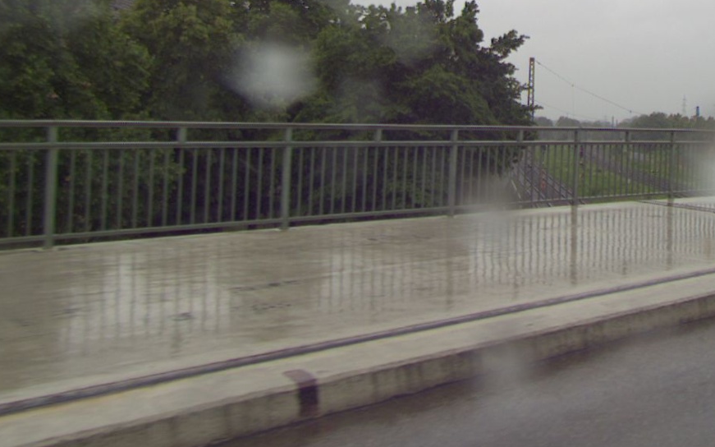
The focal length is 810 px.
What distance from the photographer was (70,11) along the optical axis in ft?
100

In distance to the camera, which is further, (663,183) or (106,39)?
(106,39)

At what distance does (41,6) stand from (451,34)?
16.3 meters

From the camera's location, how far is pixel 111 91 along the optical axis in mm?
31907

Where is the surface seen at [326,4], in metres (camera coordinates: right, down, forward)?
(-1.86, -12.73, 49.02)

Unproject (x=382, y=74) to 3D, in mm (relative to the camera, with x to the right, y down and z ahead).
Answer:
(1130, -6352, 35947)

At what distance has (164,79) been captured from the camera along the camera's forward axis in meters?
38.3

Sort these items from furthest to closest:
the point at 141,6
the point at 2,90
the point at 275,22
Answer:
1. the point at 275,22
2. the point at 141,6
3. the point at 2,90

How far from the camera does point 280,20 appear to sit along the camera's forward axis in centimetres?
4654

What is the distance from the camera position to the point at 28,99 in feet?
93.0

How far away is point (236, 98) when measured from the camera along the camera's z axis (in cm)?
3946

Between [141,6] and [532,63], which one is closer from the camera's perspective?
[141,6]

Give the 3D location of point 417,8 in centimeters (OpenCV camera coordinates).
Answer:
(279, -965, 3745)

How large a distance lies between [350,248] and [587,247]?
2.38 metres

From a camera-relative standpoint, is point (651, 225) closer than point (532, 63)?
Yes

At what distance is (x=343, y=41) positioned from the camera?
3447cm

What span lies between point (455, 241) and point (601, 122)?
4.73 meters

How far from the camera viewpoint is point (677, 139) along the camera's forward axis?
1317 centimetres

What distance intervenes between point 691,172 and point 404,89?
21310 mm

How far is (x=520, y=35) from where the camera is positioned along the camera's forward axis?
3657 centimetres

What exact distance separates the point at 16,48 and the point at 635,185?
71.9ft

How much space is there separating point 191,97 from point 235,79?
2524mm

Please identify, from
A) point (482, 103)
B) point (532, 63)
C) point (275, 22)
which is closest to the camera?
point (482, 103)
